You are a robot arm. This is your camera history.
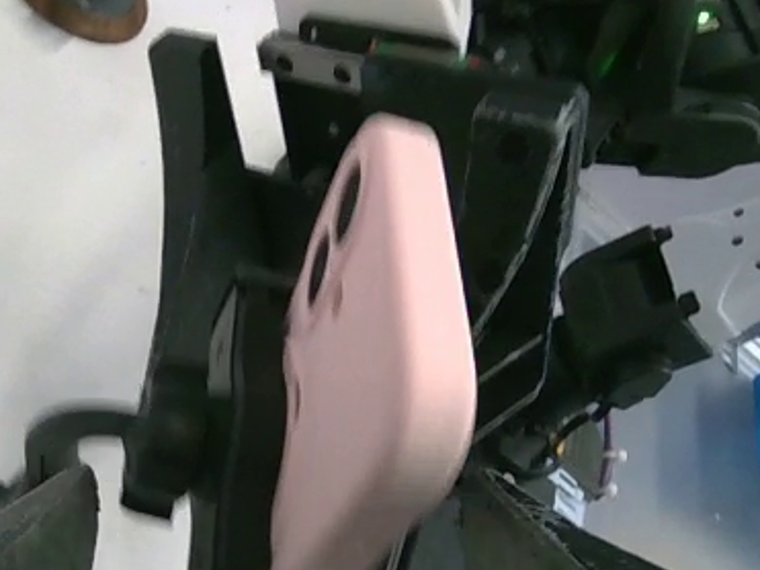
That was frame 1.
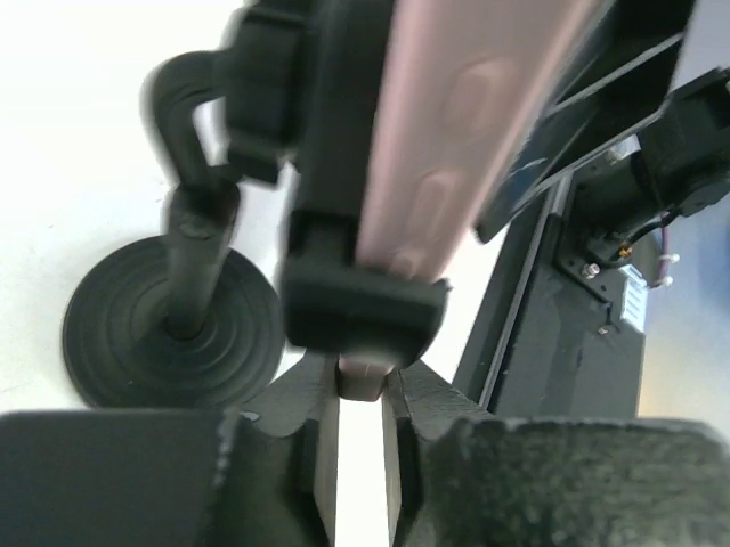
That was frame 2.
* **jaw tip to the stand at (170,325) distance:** 12.8 centimetres
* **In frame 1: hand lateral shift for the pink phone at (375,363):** 1.5 centimetres right
